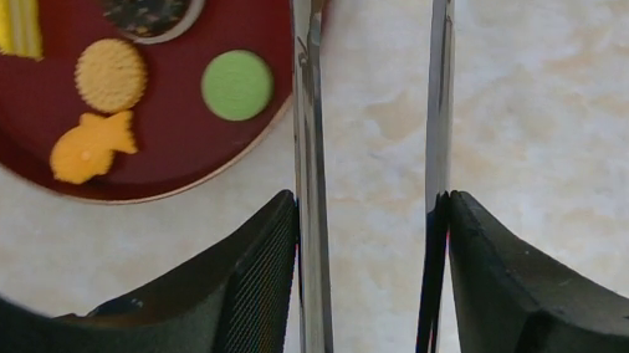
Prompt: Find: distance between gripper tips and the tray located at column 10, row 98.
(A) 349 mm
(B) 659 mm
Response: (A) 349 mm

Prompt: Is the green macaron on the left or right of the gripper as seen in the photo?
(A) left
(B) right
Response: (A) left

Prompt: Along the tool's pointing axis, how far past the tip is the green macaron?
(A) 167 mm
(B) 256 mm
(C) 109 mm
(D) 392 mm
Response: (A) 167 mm

